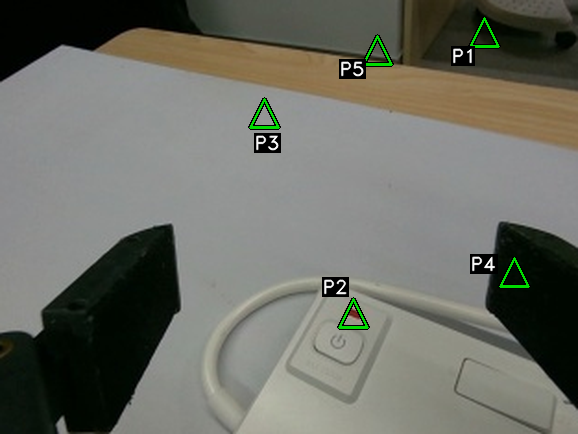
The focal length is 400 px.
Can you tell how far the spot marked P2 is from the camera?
16.0 cm.
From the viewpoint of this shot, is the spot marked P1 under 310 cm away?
Yes.
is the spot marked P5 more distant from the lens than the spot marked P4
Yes.
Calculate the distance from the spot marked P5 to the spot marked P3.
125.5 cm.
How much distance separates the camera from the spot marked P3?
31.1 cm.
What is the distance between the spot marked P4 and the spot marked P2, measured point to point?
7.7 cm.
